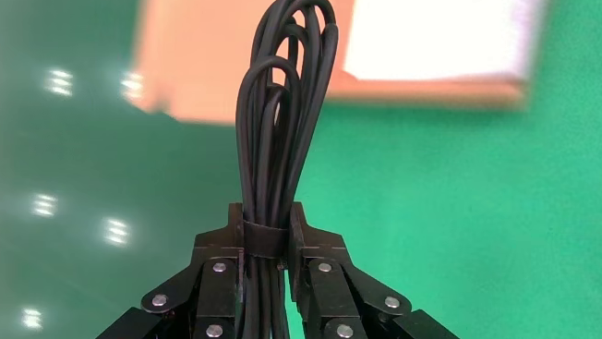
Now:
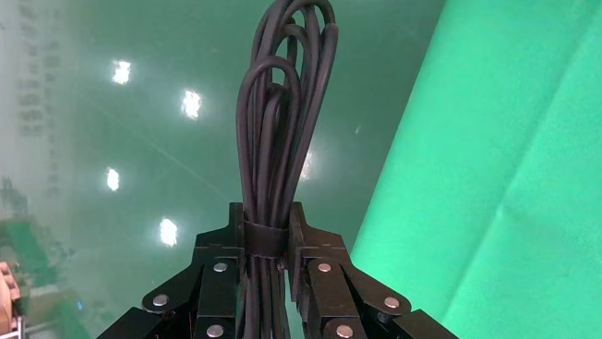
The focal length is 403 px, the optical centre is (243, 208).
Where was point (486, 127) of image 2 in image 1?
hidden
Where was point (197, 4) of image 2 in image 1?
[87, 164]
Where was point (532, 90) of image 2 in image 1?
[362, 233]
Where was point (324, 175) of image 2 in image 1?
hidden
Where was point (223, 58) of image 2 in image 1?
[114, 212]
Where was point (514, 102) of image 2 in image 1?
[352, 243]
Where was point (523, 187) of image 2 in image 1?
hidden
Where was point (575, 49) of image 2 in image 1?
[383, 201]
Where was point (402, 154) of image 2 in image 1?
hidden
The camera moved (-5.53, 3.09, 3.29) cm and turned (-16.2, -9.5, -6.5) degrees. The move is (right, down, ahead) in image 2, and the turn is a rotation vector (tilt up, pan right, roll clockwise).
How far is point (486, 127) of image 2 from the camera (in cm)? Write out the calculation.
Same point in image 1: hidden, so can't triangulate
Estimated depth: about 35.0 cm
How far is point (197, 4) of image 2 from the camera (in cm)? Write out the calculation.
Same point in image 1: (87, 164)
Lens distortion: small
Corrected for the turn = (87, 164) rotated by (16.2, 9.5, 6.5) degrees = (164, 32)
Shift in x = 164 - 197 = -33 px
Pixels from centre = 164 - 243 = -79 px
Depth = (focal length * move right - pixels from centre * move ahead) / shift = (403 * (-5.53) - (-79) * 3.29) / (-33) = (-2228.59 - (-259.91)) / (-33) = -1968.68 / (-33) = 59.7 cm
